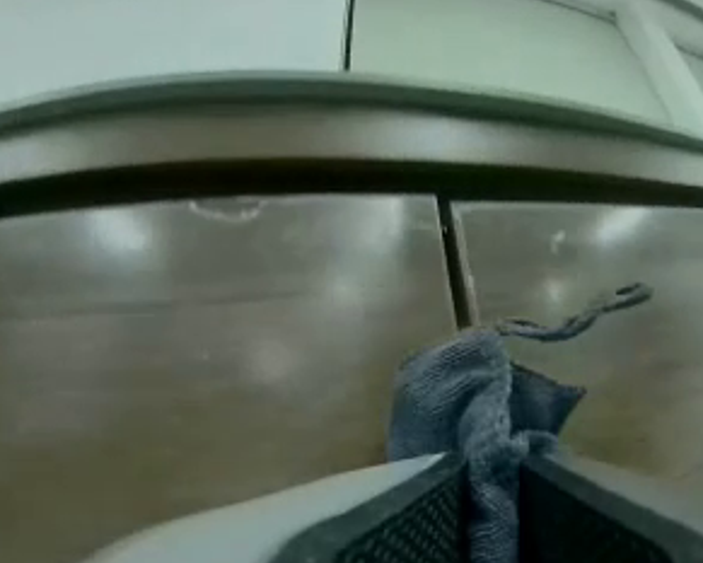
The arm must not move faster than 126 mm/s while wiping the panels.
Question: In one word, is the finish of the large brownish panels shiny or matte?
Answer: Shiny

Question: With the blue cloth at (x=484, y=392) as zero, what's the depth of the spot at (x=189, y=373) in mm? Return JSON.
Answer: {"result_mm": 90}

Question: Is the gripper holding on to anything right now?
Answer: Yes, a blue-grey cloth

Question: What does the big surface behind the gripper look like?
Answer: It is a smooth, shiny brownish-grey set of panels with a dark gap between them.

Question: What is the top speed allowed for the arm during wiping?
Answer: 126 mm/s

